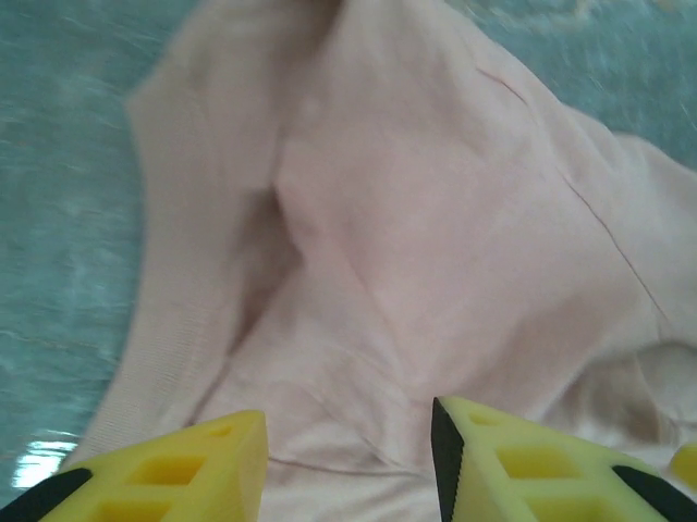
Point (346, 116) sits deeper in the scene than point (71, 175), by 0.031 m.
Point (644, 62) sits deeper in the scene than point (419, 455), by 0.040 m.
Point (464, 265) sits deeper in the scene than point (19, 380), by 0.055 m.
The depth at point (110, 16) is 0.154 m.
Taking depth into account, point (644, 62) and point (19, 380) are 0.333 m apart.
Measured in 3D, the distance from point (464, 265) to point (346, 116) is 0.088 m.
